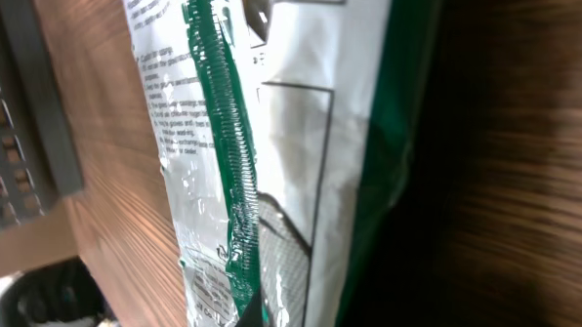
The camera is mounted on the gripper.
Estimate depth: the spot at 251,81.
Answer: About 88 millimeters from the camera.
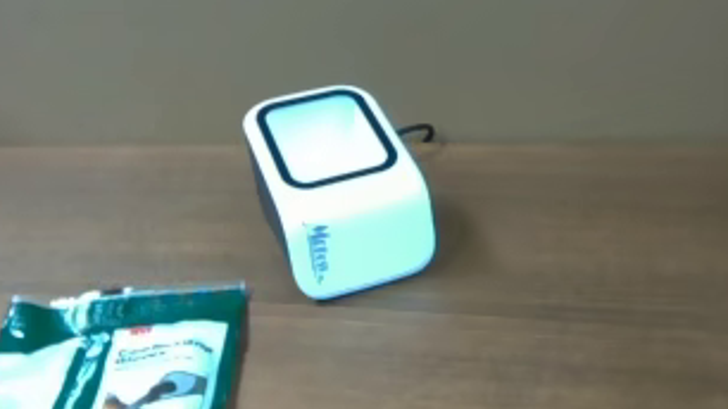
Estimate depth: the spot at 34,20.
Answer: About 669 millimeters from the camera.
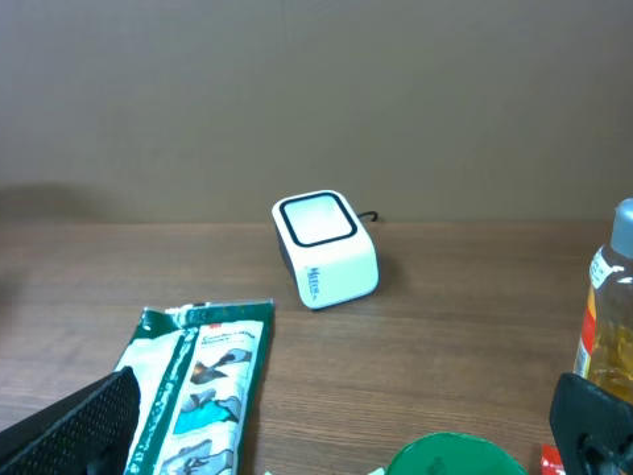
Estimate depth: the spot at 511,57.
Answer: About 495 millimeters from the camera.
